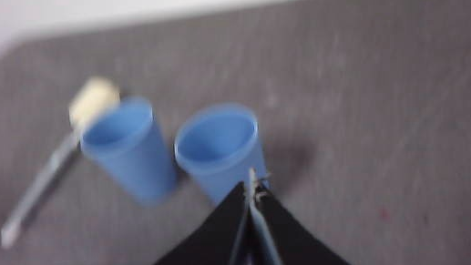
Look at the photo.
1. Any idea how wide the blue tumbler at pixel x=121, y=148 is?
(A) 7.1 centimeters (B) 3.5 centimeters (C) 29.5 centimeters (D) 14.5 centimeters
(A) 7.1 centimeters
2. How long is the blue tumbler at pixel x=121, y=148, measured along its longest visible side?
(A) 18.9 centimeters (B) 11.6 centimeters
(B) 11.6 centimeters
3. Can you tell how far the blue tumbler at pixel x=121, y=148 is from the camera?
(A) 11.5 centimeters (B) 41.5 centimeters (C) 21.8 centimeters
(B) 41.5 centimeters
